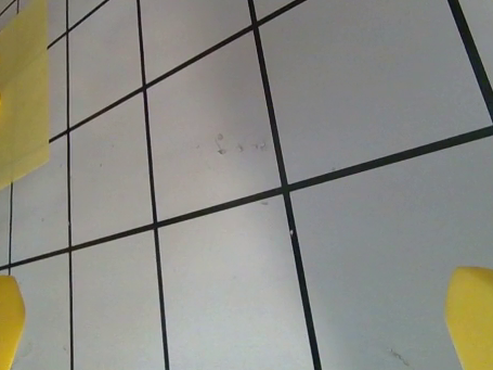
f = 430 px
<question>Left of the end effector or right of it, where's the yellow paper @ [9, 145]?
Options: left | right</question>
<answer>left</answer>
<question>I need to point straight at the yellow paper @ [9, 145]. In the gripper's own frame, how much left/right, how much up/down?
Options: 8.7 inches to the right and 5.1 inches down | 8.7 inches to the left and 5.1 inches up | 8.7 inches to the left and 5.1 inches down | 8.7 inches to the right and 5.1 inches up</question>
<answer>8.7 inches to the left and 5.1 inches down</answer>
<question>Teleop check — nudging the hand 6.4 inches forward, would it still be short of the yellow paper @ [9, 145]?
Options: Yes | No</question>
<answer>Yes</answer>
